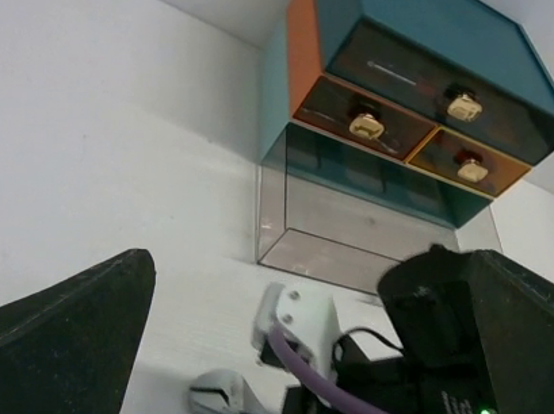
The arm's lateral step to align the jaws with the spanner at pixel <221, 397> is 0.086 meters left.
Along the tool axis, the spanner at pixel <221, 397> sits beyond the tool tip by 0.072 meters.
